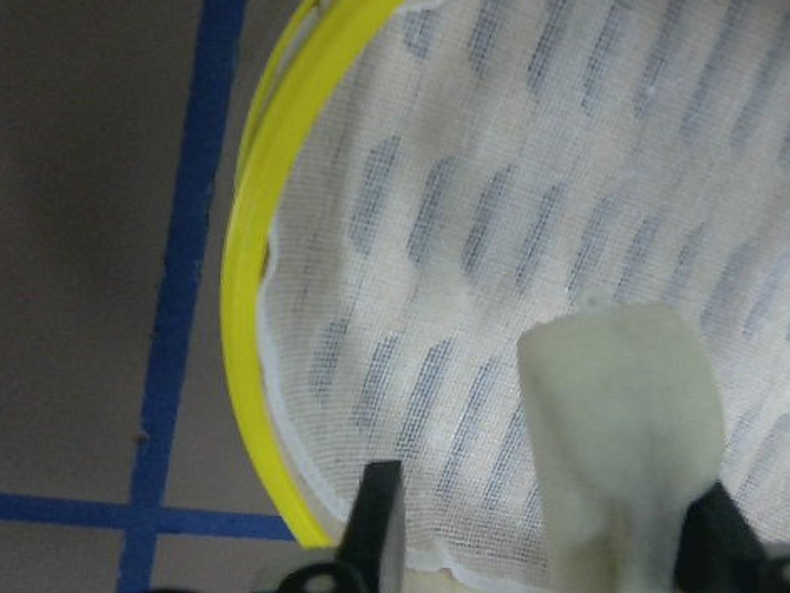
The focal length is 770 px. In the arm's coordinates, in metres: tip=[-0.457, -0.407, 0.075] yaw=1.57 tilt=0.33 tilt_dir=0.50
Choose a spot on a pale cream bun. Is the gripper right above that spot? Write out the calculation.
Pale cream bun: pixel (622, 430)
Going straight down, the gripper lands at: (535, 502)
Error right in the image ≈ 0.013 m
Error up in the image ≈ 0.024 m
Image right, in the arm's axes = (cos(yaw), sin(yaw)) = (cos(1.57), sin(1.57)) = (0.001, 1.000)
Image up, in the arm's axes = (-sin(yaw), cos(yaw)) = (-1.000, 0.001)
Move = error right × image right + error up × image up = 0.013 × (0.001, 1.000) + 0.024 × (-1.000, 0.001) = (-0.024, 0.013) m
Goal = tip + move = (-0.457, -0.407) + (-0.024, 0.013) = (-0.481, -0.394) m
Distance to move = √((-0.024)² + 0.013²) = 0.027 m
Lined up (within 0.02 m)? 0.027 ≥ 0.02, so no
